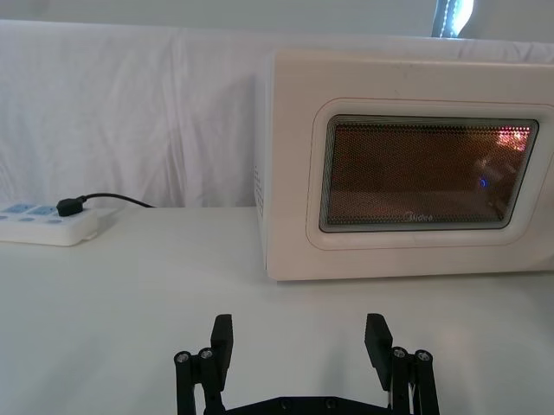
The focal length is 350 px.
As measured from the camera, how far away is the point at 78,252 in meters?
0.458

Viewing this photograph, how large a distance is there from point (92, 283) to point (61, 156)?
0.359 meters

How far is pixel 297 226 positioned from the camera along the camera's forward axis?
37.6 cm

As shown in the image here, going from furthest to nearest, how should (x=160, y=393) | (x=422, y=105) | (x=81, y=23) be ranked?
(x=81, y=23) > (x=422, y=105) > (x=160, y=393)

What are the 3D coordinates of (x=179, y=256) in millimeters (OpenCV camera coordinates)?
(-135, 66, 461)

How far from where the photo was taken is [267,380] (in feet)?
0.915

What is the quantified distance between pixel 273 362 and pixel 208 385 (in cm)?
16.6

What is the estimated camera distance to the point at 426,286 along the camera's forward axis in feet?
1.360

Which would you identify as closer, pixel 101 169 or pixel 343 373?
pixel 343 373

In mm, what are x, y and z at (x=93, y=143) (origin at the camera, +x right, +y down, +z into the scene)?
(-348, -118, 634)

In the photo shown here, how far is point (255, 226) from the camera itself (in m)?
0.562

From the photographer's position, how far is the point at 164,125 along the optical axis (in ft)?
2.075

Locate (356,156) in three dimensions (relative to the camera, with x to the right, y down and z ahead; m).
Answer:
(0.079, -0.053, 0.356)

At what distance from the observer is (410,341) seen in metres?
0.328

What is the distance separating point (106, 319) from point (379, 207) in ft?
1.015

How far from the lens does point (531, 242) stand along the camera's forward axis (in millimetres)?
419

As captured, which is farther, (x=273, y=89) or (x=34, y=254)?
(x=34, y=254)

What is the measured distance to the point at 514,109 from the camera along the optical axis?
345mm

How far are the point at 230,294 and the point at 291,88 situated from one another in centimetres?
22.9

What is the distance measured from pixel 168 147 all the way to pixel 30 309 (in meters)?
0.372

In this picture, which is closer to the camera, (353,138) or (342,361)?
(342,361)

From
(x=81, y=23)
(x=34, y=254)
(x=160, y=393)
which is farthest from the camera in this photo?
(x=81, y=23)

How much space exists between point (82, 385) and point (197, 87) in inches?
19.59
